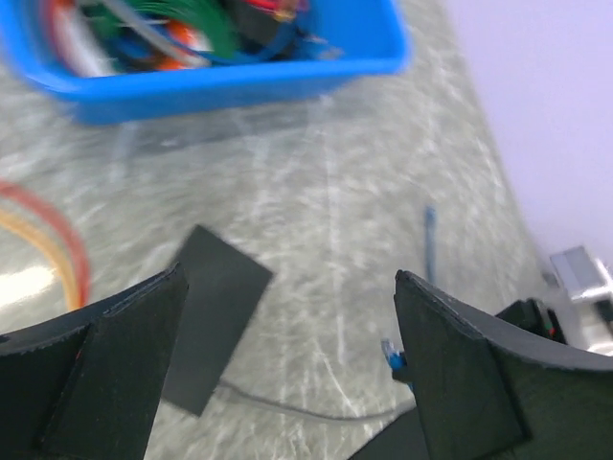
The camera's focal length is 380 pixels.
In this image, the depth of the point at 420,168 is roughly 60.3 centimetres.
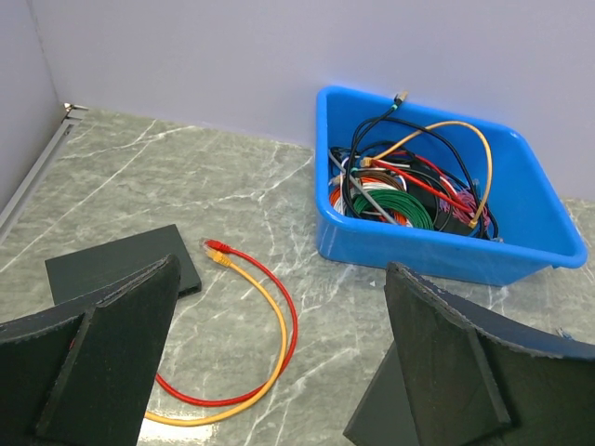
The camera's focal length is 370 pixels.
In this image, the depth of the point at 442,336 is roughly 9.1 centimetres.
